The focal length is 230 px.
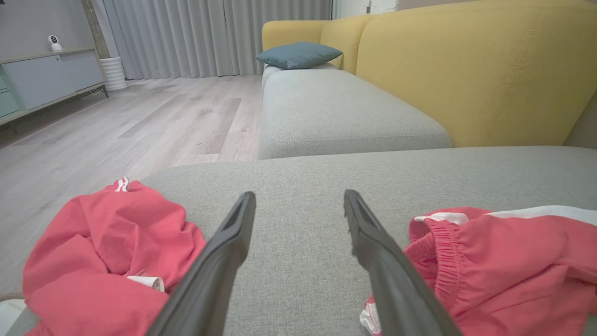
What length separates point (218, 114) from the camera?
1.838 meters

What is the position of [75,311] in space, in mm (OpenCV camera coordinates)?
(-167, 100, 160)

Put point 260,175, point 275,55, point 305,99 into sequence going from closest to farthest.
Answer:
point 260,175
point 305,99
point 275,55

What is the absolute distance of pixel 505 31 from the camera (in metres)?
0.524

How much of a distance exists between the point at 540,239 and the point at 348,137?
457 millimetres

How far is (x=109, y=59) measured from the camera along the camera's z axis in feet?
8.053

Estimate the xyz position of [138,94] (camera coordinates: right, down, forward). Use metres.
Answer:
(-1.789, -0.943, 2.496)

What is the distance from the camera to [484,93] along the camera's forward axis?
58.5 centimetres

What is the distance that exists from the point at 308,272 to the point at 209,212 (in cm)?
16.1

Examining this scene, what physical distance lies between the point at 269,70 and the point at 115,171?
1.177m

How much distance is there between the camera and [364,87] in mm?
1036

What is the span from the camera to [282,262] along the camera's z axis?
0.776 ft

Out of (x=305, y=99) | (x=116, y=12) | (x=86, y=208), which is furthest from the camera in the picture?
(x=116, y=12)

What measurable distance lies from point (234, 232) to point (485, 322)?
0.195m

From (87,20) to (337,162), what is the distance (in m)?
3.436

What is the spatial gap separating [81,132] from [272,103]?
159.4cm

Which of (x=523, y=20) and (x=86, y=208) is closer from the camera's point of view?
(x=86, y=208)

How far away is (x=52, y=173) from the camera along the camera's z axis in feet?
3.615

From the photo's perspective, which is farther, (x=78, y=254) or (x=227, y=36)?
(x=227, y=36)

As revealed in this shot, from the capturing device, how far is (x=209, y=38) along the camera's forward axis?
3128 millimetres

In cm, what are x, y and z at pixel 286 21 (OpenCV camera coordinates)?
(-13.3, -174.1, 249.7)

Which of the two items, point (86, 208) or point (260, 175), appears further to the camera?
point (260, 175)

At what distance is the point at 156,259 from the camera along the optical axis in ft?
0.724
